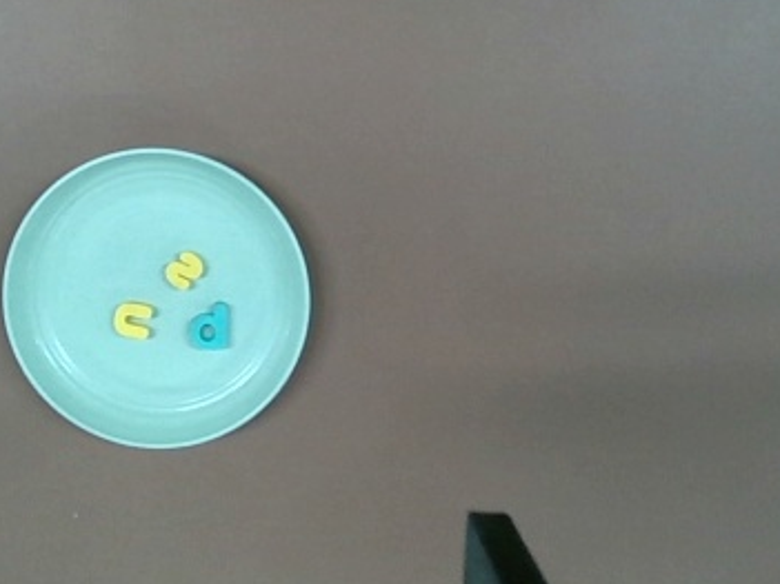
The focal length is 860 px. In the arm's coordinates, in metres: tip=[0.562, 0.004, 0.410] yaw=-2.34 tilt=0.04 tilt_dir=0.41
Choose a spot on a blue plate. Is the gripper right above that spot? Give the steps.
Blue plate: pixel (154, 269)
Where the gripper would land: (276, 249)
Offset right in the image: about -0.083 m
Offset up in the image: about -0.015 m
Image right, in the arm's axes = (cos(yaw), sin(yaw)) = (cos(-2.34), sin(-2.34)) = (-0.696, -0.718)
Image up, in the arm's axes = (-sin(yaw), cos(yaw)) = (0.718, -0.696)
Move = offset right * image right + offset up * image up = -0.083 * (-0.696, -0.718) + (-0.015) * (0.718, -0.696) = (0.047, 0.070) m
Goal = tip + move = (0.562, 0.004) + (0.047, 0.070) = (0.609, 0.074) m
Length of the move = sqrt(0.047^2 + 0.070^2) = 0.084 m
Lined up (within 0.02 m)? 0.084 >= 0.02, so no
